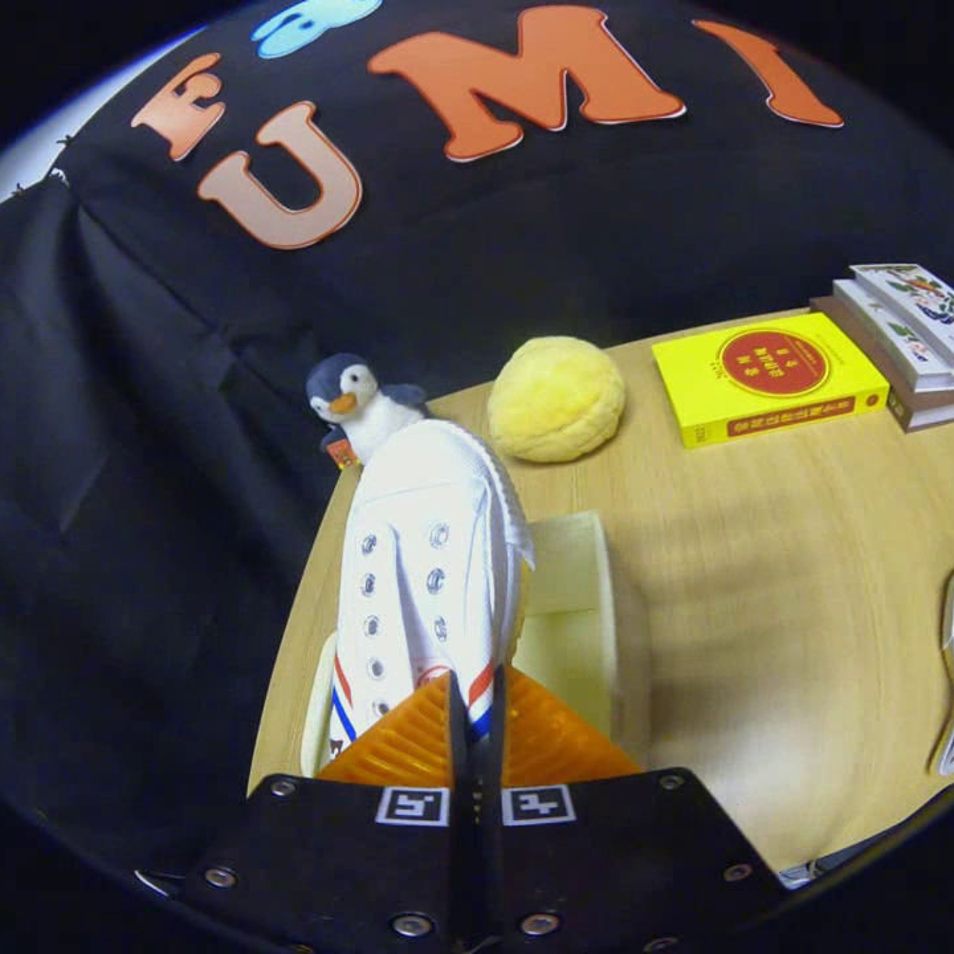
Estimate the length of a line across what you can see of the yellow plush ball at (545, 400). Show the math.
Real size ≈ 16.0 cm
Edge pixels: (486, 400), (626, 400)
Size in the image = 626 − 486 = 140 px
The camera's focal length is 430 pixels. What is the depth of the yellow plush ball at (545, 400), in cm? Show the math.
Distance from the camera = focal length × real size ÷ size in the image = 430 × 16.0 ÷ 140 = 49.1 cm
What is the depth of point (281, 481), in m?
0.991
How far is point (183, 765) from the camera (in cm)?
56.2
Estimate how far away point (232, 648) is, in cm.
80.3
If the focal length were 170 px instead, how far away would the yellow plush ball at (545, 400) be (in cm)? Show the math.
Distance from the camera = focal length × real size ÷ size in the image = 170 × 16.0 ÷ 140 = 19.4 cm
